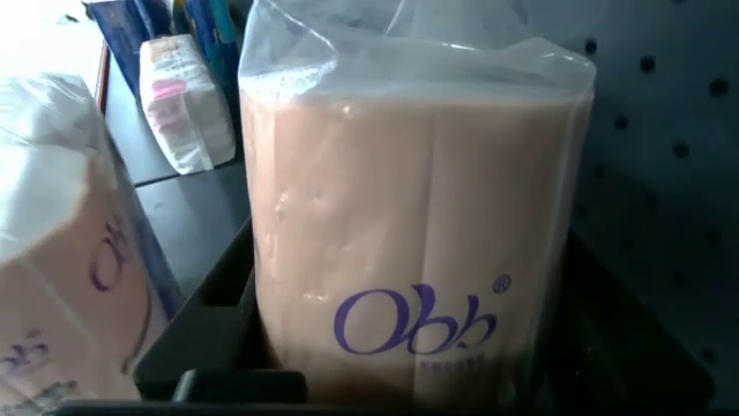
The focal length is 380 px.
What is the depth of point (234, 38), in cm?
58.3
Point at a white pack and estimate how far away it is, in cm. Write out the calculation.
Position in the image: (183, 102)
Edge pixels: (147, 118), (218, 89)
Apparent size = √((218 − 147)² + (118 − 89)²) = 77 px
True size ≈ 8.0 cm
Depth = focal length × true size ÷ apparent size = 380 × 8.0 ÷ 77 = 39.5 cm
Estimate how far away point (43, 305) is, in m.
0.12
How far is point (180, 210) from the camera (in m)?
0.42
